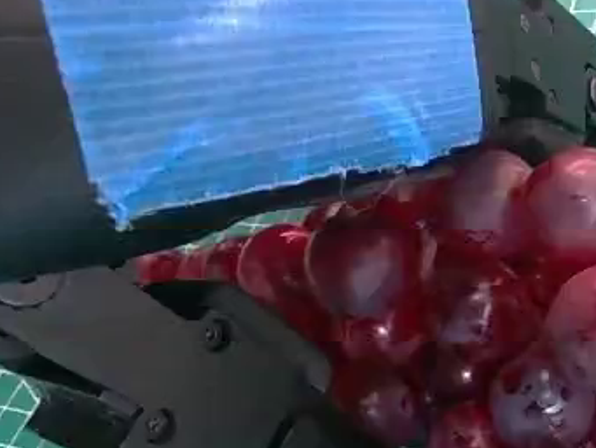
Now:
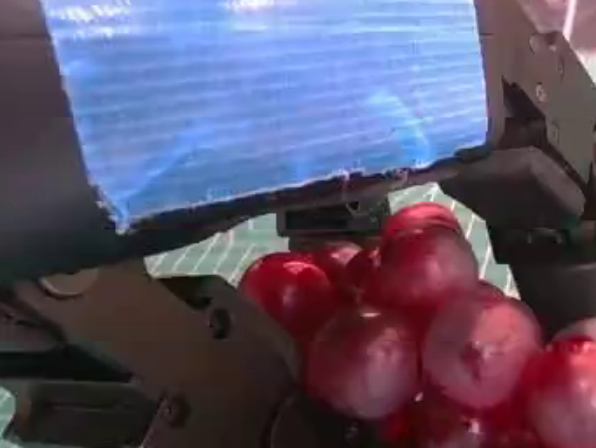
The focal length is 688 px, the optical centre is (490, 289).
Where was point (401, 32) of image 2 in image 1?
moved
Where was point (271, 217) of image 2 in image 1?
hidden
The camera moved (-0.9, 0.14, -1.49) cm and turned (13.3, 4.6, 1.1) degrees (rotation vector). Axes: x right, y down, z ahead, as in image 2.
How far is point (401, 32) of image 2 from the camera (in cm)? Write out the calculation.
Match in image 1: it moved, so can't triangulate
Depth by eye ~ 6.6 cm
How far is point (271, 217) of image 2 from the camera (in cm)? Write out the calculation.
Match in image 1: hidden, so can't triangulate
Depth by eye ~ 28.3 cm
